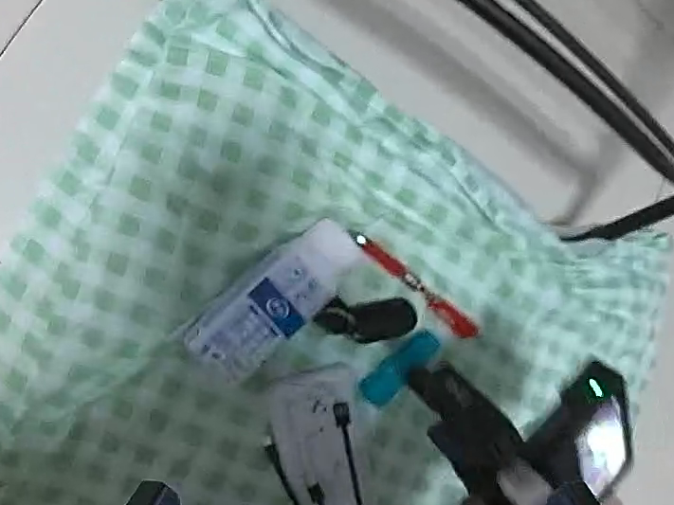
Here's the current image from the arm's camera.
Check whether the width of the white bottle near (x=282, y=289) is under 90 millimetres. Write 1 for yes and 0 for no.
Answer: 1
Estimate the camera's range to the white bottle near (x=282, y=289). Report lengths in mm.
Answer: 365
